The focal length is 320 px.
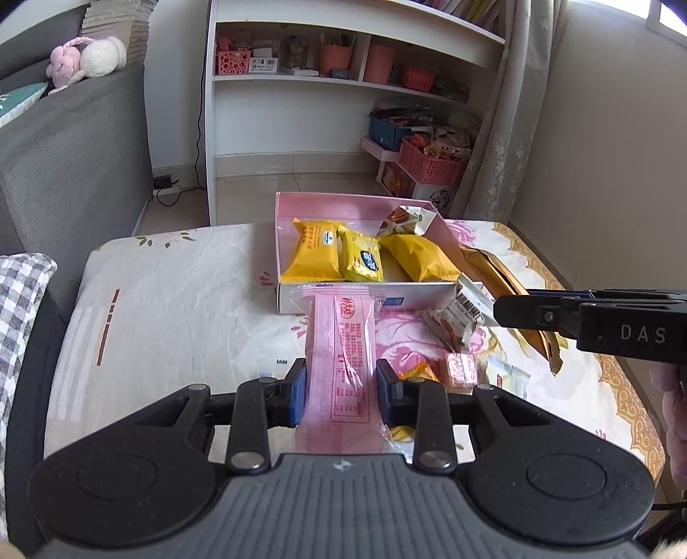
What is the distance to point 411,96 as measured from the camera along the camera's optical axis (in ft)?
3.62

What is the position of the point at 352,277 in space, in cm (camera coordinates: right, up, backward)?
(1.4, 1.7, -37.0)

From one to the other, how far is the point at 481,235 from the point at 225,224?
0.78m

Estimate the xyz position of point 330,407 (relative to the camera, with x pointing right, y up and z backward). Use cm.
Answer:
(-0.4, -4.8, -12.7)

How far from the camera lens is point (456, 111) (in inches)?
41.14

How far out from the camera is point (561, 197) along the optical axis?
2.820ft

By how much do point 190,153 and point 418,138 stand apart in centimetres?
84.0

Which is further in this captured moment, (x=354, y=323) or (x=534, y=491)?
(x=354, y=323)

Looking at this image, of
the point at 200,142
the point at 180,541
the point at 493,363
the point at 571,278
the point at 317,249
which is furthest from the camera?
the point at 200,142

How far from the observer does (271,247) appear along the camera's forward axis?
1.392 feet

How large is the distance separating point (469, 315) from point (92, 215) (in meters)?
0.69

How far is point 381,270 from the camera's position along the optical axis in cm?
42.0

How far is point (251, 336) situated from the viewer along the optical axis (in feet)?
1.05

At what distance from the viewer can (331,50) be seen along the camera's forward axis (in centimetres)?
85.5

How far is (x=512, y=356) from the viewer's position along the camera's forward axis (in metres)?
0.35

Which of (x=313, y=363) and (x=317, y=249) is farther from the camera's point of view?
(x=317, y=249)

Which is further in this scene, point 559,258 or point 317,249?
point 559,258

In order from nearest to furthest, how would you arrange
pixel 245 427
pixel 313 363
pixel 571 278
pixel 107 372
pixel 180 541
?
pixel 180 541
pixel 245 427
pixel 313 363
pixel 107 372
pixel 571 278

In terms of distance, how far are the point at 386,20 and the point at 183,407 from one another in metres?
0.90

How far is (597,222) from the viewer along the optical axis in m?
0.75

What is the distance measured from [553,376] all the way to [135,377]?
1.589ft

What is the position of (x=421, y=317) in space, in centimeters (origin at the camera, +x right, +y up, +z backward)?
(9.7, -3.0, -37.7)

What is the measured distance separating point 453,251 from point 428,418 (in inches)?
15.45
